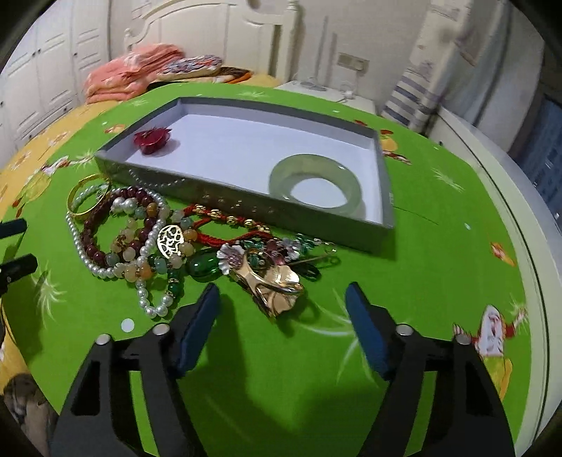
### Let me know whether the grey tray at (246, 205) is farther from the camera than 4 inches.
Yes.

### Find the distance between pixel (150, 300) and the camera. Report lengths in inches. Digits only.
4.6

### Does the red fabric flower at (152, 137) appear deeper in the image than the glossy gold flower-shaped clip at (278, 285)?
Yes.

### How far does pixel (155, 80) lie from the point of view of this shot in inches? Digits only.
33.5

